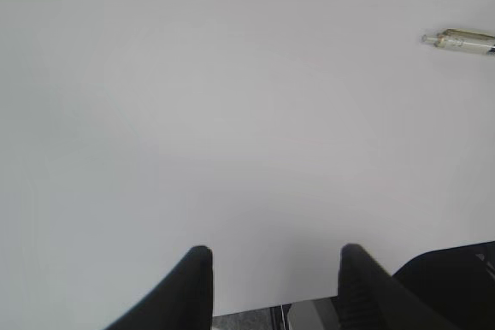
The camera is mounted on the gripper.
For alignment with the pen at pixel [451, 39], the direction of travel is right.
The pen at pixel [451, 39] lies ahead of the gripper tips, along the gripper axis, by 9.9 inches.
